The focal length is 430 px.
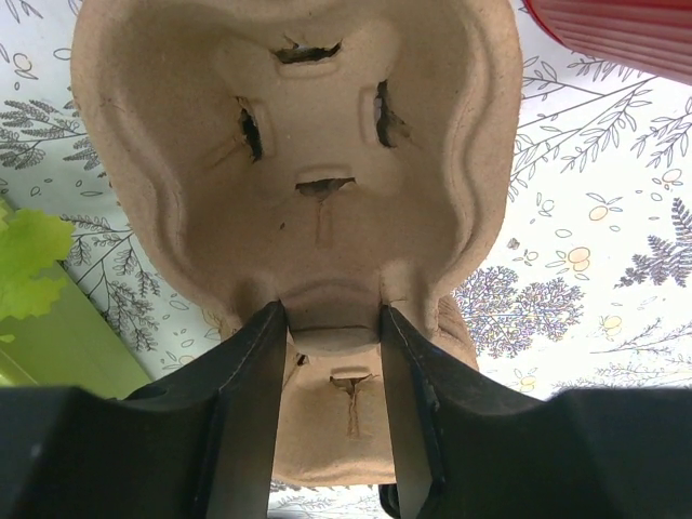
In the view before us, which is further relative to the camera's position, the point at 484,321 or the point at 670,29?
the point at 484,321

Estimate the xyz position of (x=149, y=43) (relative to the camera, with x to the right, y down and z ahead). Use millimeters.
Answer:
(-47, -55, 105)

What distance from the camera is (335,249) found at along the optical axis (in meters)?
0.144

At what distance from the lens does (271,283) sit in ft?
0.471

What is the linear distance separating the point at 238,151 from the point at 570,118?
13.7 centimetres

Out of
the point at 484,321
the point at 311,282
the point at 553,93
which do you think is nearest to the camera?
the point at 311,282

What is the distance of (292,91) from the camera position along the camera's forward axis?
14.3cm

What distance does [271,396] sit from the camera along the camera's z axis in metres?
0.110

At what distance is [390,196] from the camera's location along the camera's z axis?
0.154 meters

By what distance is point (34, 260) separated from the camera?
0.132m

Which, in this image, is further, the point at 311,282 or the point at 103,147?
the point at 311,282

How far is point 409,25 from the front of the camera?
0.384 ft

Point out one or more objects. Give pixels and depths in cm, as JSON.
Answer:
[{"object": "pulp cup carrier", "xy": [291, 161], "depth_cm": 15.7}]

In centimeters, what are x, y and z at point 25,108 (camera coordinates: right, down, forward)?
(-12.2, -6.1, 16.4)

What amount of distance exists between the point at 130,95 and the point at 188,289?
6.0 centimetres

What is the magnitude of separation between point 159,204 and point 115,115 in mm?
27

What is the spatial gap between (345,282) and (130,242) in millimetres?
119

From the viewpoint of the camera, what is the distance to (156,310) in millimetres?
225
